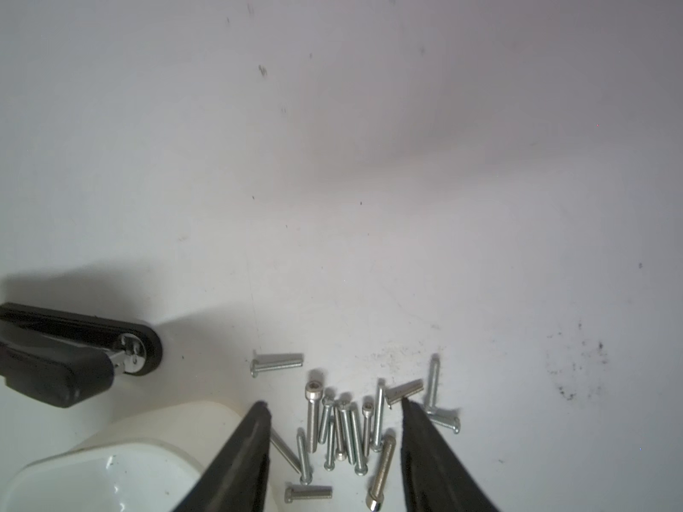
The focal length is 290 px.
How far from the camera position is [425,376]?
0.649ft

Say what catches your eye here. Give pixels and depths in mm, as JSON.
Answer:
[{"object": "black stapler", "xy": [51, 354], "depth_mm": 170}, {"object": "screws", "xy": [344, 426], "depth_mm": 204}, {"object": "box", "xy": [104, 479], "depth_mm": 227}]

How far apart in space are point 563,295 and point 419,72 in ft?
0.516

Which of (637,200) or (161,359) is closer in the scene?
(637,200)

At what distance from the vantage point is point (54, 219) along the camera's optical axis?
0.717ft

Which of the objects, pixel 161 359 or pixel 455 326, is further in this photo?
pixel 161 359

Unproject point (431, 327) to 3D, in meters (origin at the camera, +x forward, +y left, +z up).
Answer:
(0.194, -0.059, -0.044)

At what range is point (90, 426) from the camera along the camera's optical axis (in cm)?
23.2

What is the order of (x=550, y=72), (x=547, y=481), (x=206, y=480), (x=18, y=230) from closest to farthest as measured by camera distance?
(x=206, y=480) → (x=550, y=72) → (x=547, y=481) → (x=18, y=230)

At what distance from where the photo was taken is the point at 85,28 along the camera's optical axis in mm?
202

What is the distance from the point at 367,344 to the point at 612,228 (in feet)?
0.530

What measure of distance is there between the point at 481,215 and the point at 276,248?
0.136m

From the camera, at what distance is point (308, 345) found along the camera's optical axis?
0.204 meters

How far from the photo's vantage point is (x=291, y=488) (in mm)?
215

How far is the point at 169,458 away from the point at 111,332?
0.113 meters

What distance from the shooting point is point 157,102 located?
0.661ft

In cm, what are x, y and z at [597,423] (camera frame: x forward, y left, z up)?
(19.0, -16.1, -9.9)

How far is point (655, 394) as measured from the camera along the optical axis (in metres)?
0.185
